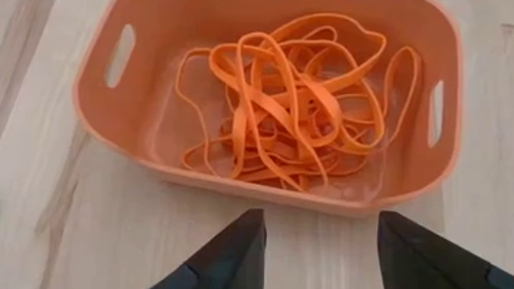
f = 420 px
In the gripper frame, what is the left/right and up/down move toward the orange basket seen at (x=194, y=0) in millimetres? Reply in plain English. You point straight at the orange basket after moving 57 millimeters left and 55 millimeters up.
Approach-axis distance from fingertips to the orange basket, please. [millimetres] Reply in plain English. The orange basket lies ahead of the gripper tips, along the gripper axis, by 135 millimeters.
